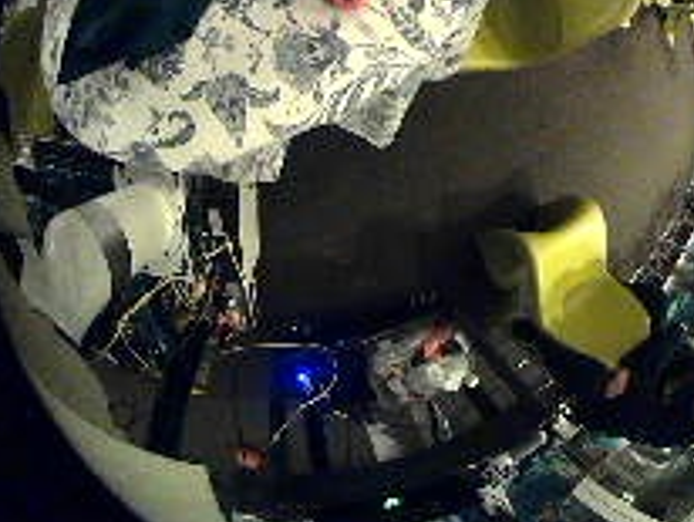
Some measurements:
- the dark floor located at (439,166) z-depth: 1.116 m
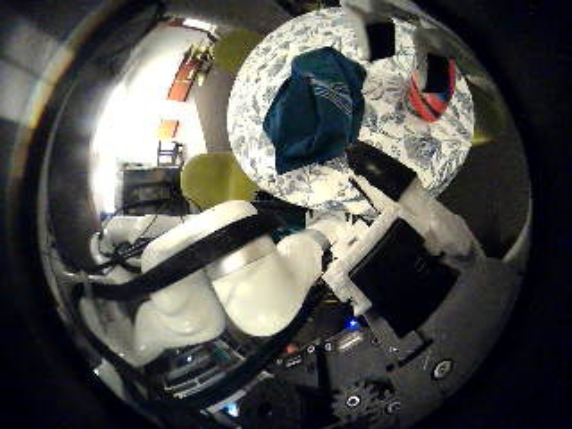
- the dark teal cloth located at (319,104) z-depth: 0.209 m
